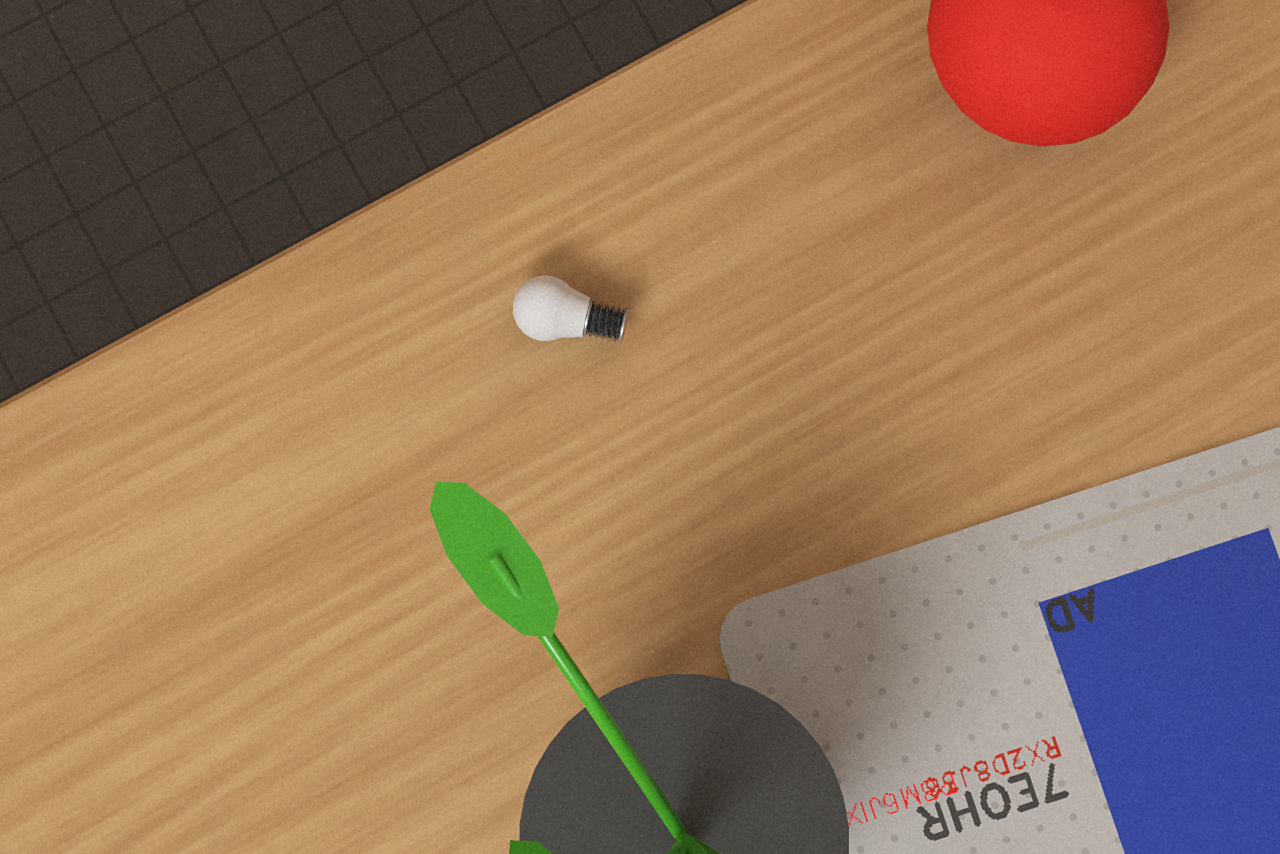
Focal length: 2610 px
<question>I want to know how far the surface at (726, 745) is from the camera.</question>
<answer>27.5 inches</answer>
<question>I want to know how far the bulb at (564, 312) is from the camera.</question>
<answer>30.7 inches</answer>
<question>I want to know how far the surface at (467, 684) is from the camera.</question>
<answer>30.8 inches</answer>
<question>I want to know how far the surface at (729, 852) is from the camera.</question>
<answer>27.4 inches</answer>
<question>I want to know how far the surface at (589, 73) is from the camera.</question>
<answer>64.6 inches</answer>
